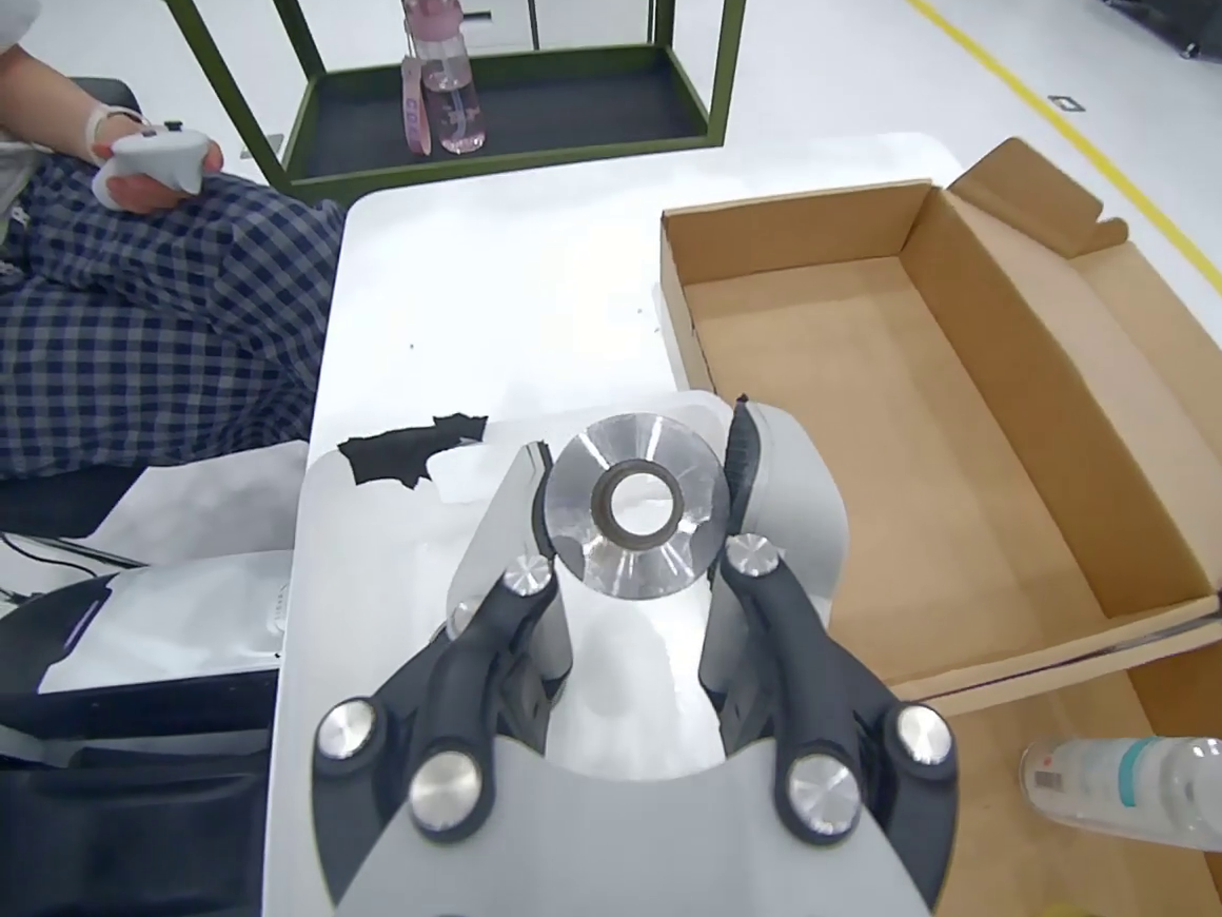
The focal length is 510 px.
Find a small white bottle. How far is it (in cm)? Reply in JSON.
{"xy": [1083, 777], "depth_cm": 20.0}
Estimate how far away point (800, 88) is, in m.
1.78
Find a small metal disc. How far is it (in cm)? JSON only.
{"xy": [648, 560], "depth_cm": 10.7}
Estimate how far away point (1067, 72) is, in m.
2.03
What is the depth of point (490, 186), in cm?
47.3
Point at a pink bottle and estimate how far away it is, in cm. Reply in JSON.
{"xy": [433, 12], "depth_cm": 67.5}
